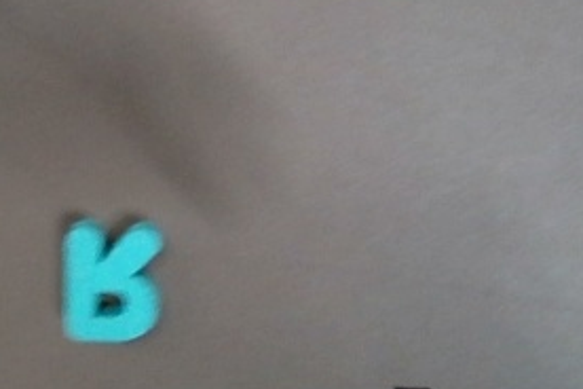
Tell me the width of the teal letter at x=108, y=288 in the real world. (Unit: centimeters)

2.5

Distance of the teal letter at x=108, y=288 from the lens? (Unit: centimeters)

22.8

